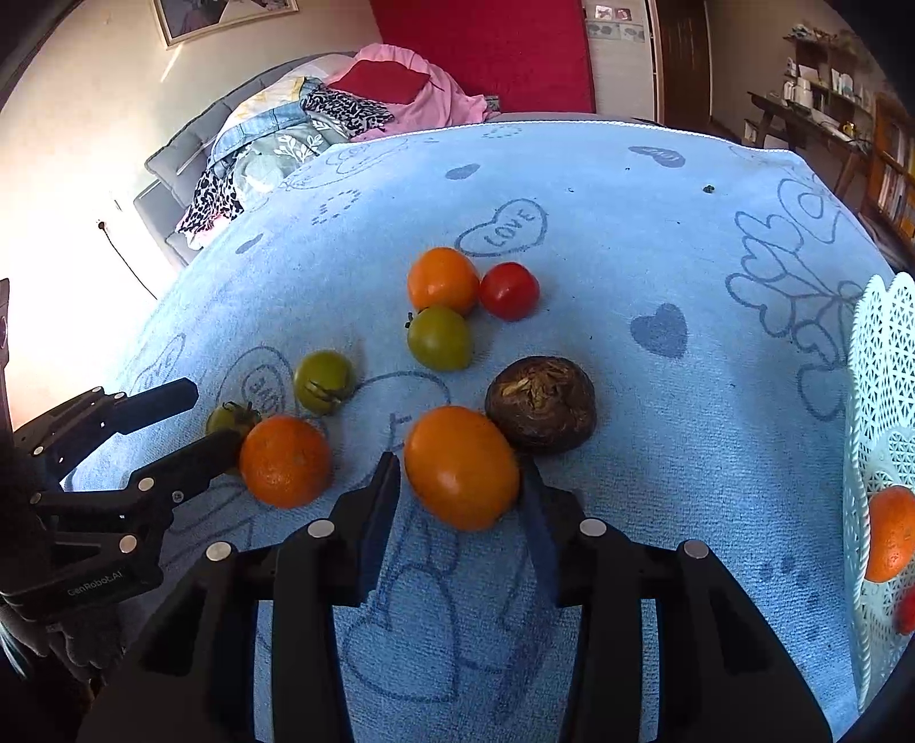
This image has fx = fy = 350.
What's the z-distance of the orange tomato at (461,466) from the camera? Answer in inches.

3.9 inches

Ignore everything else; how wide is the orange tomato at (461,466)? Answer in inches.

1.6 inches

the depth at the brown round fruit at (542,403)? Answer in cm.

11.6 centimeters

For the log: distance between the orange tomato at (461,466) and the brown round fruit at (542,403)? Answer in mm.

36 millimeters

